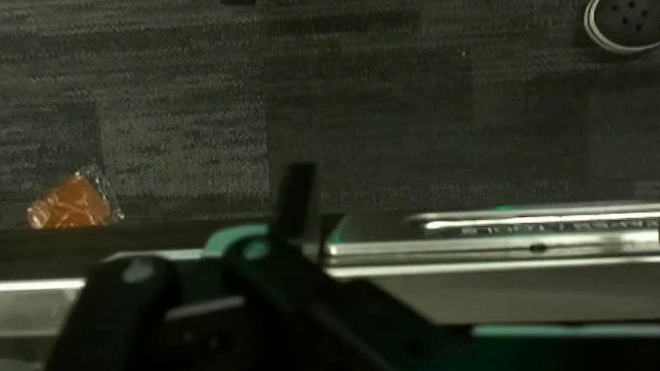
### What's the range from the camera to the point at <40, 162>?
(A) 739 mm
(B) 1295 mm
B

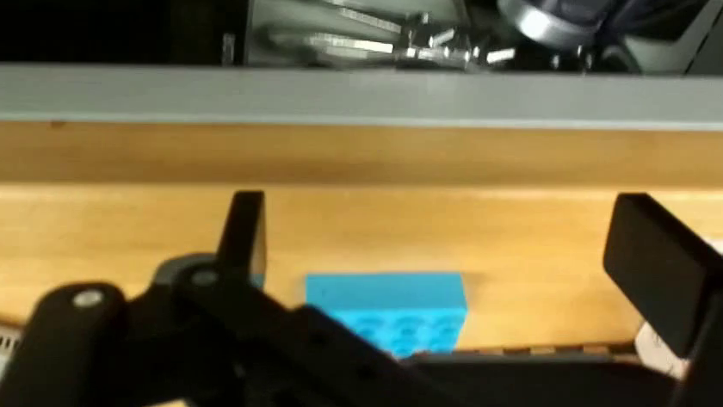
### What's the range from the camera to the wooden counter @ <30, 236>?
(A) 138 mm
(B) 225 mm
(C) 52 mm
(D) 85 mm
B

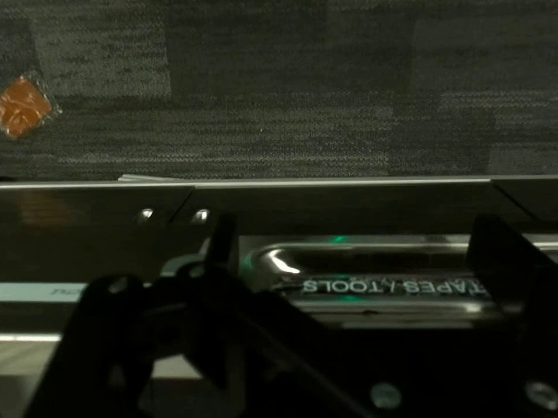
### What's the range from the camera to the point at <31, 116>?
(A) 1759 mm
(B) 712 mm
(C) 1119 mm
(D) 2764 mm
C

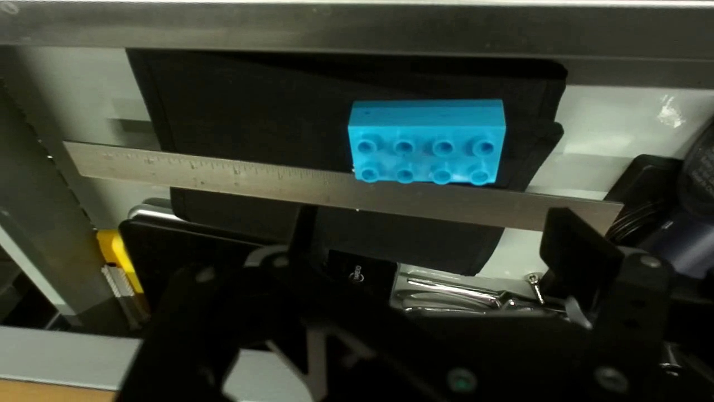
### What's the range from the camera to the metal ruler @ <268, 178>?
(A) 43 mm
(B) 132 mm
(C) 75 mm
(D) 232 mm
D

